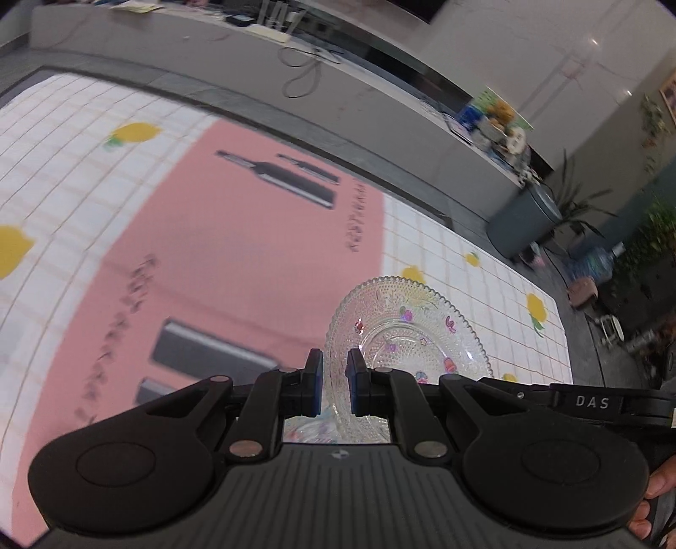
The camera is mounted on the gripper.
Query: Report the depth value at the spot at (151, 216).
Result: The estimated depth of the spot at (151, 216) from the camera is 29.0 cm.
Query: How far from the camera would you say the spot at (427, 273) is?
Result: Seen from the camera, the spot at (427, 273) lies at a depth of 45.3 cm.
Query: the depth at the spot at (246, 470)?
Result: The picture puts the spot at (246, 470) at a depth of 5.2 cm.
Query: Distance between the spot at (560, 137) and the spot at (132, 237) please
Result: The straight-line distance between the spot at (560, 137) and the spot at (132, 237) is 210.0 cm.
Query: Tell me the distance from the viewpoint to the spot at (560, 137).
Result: From the lens, the spot at (560, 137) is about 141.3 cm away.
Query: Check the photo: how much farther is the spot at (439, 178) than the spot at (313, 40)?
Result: With the spot at (313, 40) set to zero depth, the spot at (439, 178) sits at 33.9 cm.
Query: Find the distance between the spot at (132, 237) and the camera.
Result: The camera sees the spot at (132, 237) at a depth of 26.6 cm.
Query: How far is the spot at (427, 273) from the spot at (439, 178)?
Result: A straight line from the spot at (427, 273) to the spot at (439, 178) would be 127.3 cm long.
